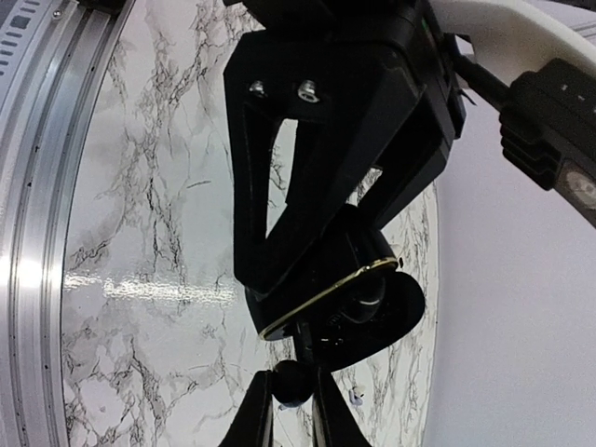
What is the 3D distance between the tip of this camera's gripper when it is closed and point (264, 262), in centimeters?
4.1

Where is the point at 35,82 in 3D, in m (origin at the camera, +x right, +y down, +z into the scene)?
(-0.232, -0.127, 0.209)

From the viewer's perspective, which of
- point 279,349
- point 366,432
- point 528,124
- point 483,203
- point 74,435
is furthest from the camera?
point 483,203

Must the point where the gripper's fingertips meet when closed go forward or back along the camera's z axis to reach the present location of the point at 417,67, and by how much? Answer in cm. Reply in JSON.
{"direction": "back", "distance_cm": 2.0}

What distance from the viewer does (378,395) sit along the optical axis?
487 millimetres

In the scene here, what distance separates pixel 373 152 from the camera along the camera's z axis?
0.08 meters

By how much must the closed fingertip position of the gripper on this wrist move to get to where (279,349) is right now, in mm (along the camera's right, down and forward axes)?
(-13, 101, 268)

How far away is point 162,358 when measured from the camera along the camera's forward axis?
268 millimetres

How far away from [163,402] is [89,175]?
22.3cm

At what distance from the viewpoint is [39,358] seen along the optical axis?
0.20m

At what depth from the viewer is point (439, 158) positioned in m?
0.11

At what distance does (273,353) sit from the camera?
1.160 ft

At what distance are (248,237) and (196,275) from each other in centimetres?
22.3

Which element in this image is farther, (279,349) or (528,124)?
(279,349)

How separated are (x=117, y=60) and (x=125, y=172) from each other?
0.12 meters

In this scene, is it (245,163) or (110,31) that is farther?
(110,31)

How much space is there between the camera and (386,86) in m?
0.07

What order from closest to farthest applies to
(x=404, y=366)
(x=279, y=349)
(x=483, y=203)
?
(x=279, y=349) < (x=404, y=366) < (x=483, y=203)

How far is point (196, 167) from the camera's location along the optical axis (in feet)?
1.04

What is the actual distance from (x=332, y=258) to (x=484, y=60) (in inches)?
3.19

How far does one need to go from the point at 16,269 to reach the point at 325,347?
25.1 centimetres

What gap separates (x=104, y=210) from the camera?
25.0 centimetres

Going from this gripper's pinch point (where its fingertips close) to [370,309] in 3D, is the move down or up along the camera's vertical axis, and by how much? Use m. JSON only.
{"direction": "up", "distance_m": 0.026}

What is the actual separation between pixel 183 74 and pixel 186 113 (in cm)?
4.7

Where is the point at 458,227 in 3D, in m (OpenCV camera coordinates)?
(0.400, 0.015, 0.691)

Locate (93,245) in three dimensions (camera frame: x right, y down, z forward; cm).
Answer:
(-16.9, 2.0, 24.0)

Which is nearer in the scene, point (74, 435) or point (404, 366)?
point (74, 435)
